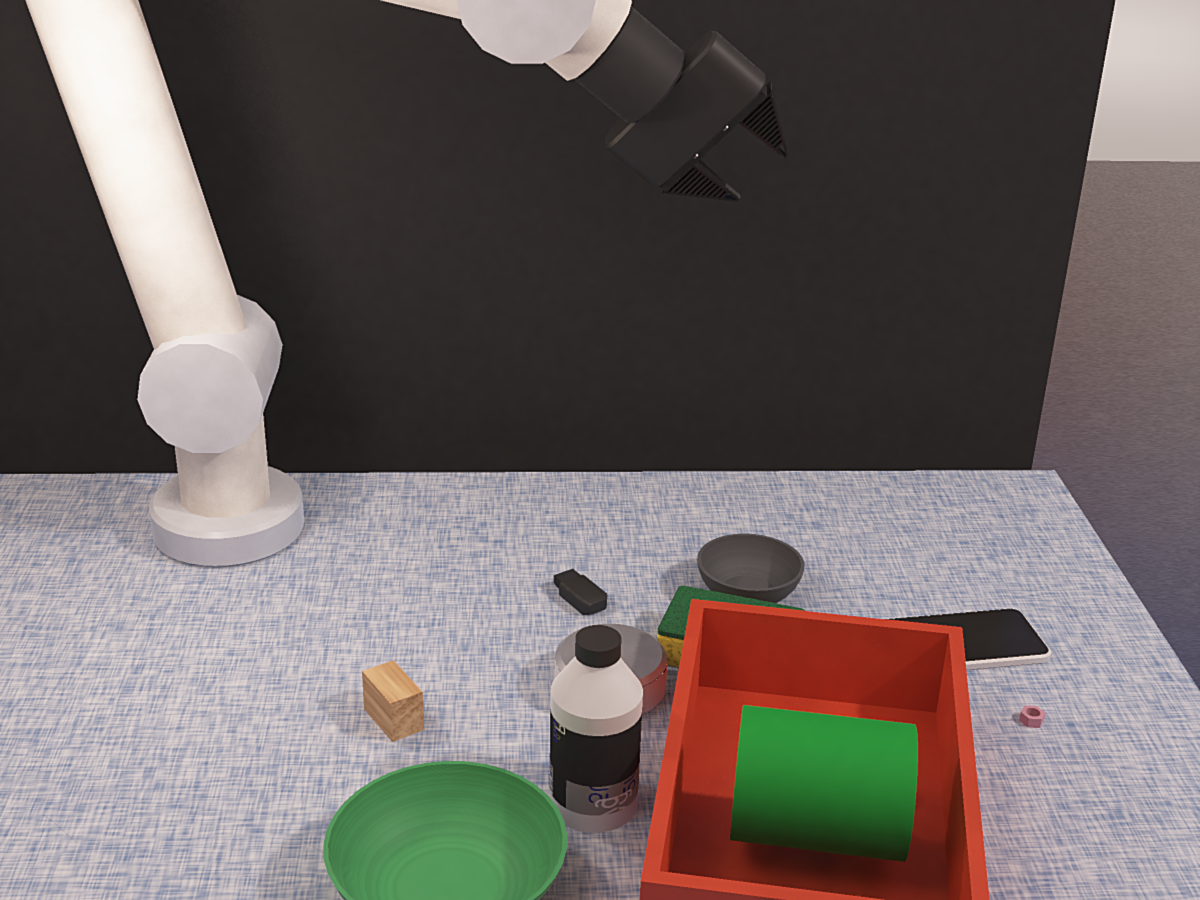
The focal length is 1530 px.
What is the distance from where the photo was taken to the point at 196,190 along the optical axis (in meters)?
1.210

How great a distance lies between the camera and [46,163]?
1.395 m

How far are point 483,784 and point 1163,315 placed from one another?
375.5cm

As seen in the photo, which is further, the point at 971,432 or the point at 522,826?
the point at 971,432

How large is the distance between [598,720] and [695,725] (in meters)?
0.164

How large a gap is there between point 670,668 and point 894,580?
240 mm

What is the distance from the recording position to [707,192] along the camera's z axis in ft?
4.050

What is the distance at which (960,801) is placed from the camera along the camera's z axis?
0.968 m

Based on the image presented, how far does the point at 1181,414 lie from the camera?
12.360 feet

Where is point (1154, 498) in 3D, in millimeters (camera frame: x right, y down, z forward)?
(1230, 108, 3389)

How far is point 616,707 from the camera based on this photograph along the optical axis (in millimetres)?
988

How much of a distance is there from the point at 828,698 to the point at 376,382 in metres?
0.590

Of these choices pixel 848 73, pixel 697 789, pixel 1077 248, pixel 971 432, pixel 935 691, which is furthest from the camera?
pixel 1077 248

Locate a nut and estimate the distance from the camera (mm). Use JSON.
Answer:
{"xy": [1032, 716], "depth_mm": 1140}

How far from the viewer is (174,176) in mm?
1186

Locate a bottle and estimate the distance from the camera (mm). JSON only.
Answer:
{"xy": [595, 734], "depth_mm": 990}

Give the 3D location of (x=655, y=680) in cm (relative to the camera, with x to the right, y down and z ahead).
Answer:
(4.1, 17.1, 113.2)

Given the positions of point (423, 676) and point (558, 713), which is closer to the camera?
point (558, 713)

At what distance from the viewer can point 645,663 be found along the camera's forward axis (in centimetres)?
114.2
